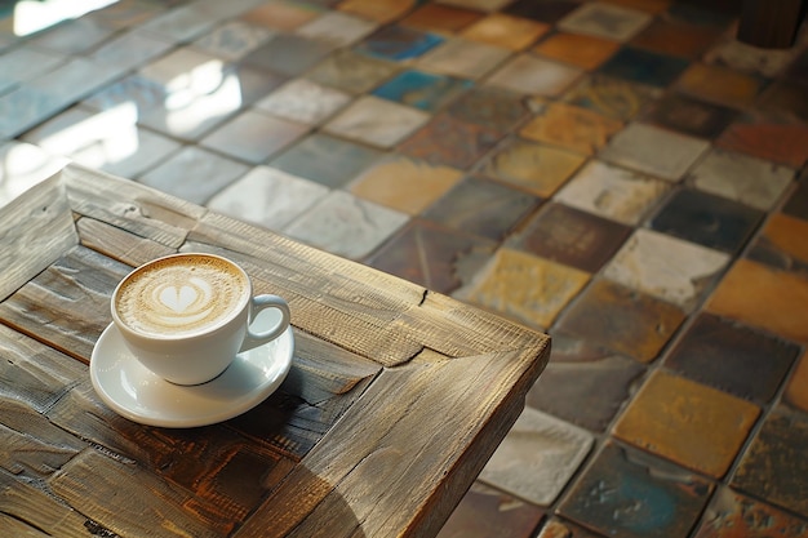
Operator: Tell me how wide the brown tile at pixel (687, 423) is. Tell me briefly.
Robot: I'd estimate 3.2 inches.
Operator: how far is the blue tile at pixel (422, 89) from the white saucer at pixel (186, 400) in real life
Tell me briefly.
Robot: Roughly 47.6 inches.
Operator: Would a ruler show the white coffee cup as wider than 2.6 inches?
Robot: yes
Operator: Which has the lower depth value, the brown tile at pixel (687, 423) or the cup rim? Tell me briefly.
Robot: The cup rim sits closer.
